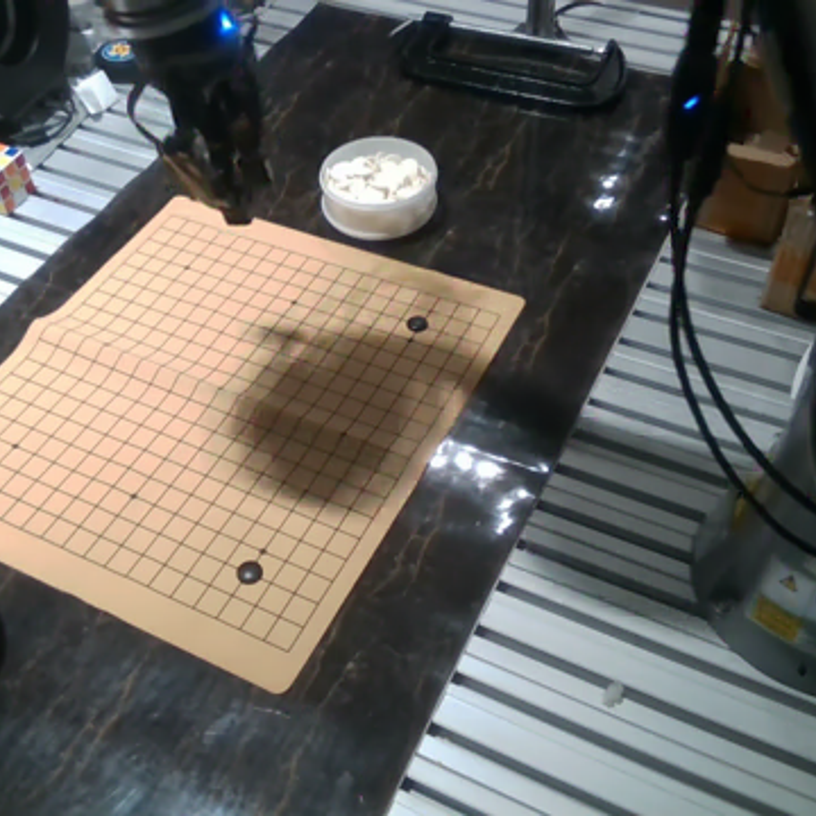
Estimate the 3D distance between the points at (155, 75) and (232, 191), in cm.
10.7
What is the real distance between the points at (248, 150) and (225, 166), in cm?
6.3
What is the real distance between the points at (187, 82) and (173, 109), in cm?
2.7
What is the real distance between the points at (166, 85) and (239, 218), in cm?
12.6
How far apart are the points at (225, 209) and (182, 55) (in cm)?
13.1
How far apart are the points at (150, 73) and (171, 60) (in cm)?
2.5
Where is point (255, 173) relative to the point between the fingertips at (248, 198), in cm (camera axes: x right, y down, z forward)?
0.4, -2.3, 1.2
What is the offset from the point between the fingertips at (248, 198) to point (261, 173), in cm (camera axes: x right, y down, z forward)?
1.0, -2.2, 0.9
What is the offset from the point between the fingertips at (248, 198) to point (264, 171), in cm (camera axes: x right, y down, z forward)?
1.2, -2.4, 0.7
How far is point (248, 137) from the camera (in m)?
0.83
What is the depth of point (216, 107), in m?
0.75
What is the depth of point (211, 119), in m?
0.76
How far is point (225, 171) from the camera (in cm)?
78.2
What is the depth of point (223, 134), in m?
0.76
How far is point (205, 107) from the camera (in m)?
0.75
